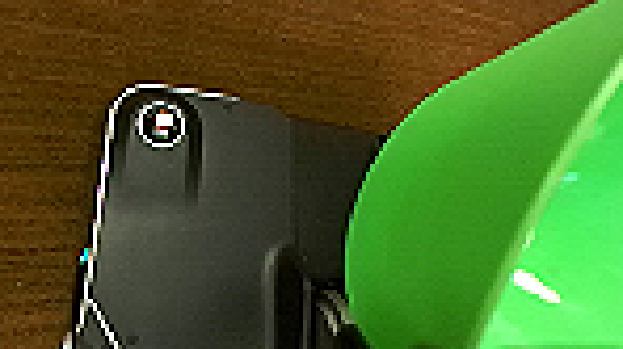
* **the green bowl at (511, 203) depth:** 8.9 centimeters
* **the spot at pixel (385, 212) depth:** 13.4 centimeters
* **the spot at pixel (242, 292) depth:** 43.9 centimeters
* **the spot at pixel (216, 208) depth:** 45.2 centimeters
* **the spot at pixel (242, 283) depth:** 44.1 centimeters
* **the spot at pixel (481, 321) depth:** 8.8 centimeters
